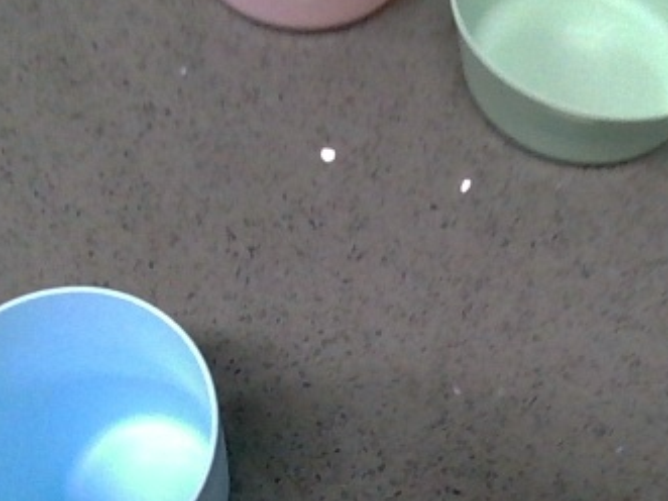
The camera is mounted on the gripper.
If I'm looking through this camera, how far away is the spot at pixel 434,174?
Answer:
~32.2 cm
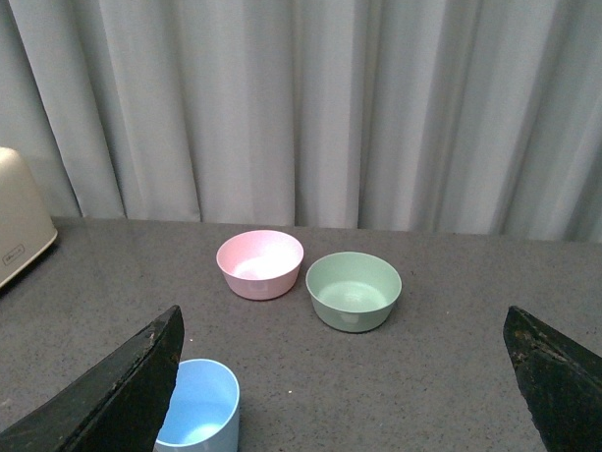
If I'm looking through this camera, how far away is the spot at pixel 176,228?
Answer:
~69.3 cm
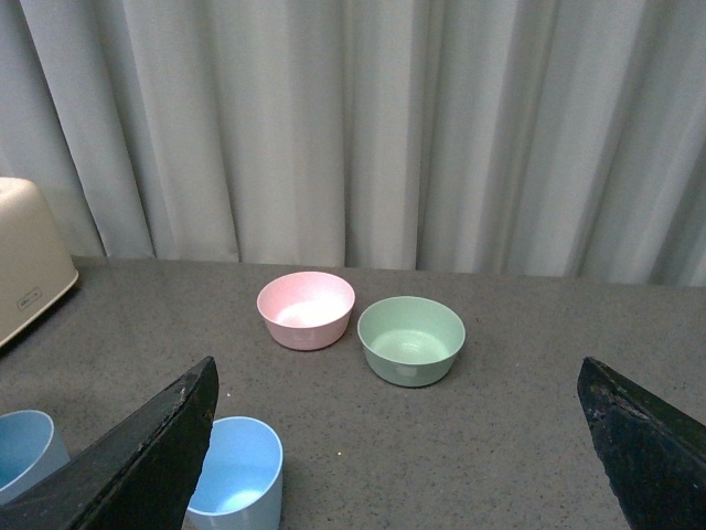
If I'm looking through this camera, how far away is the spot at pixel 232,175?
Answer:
~65.5 cm
